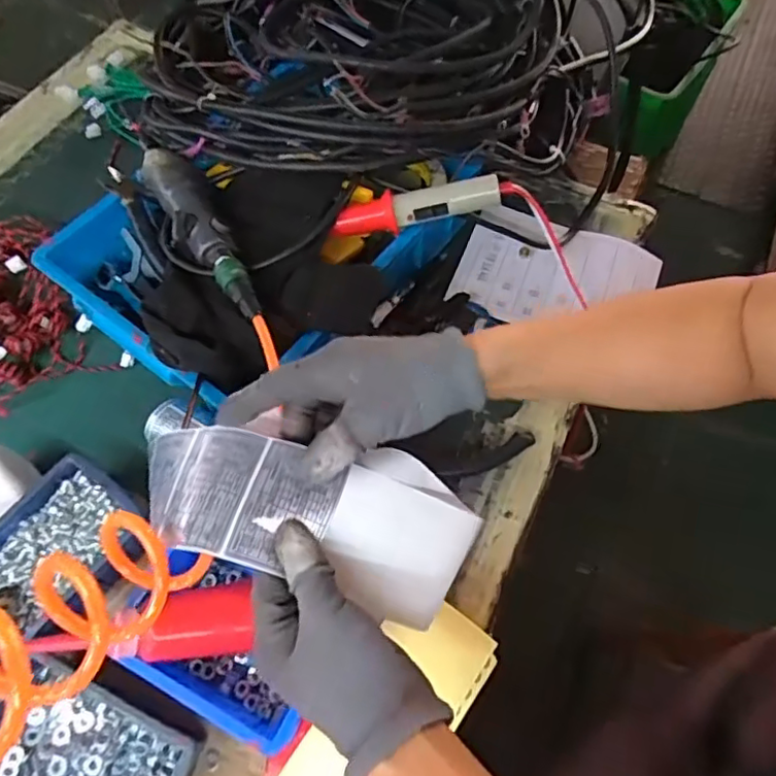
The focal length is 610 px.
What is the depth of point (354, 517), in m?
0.352
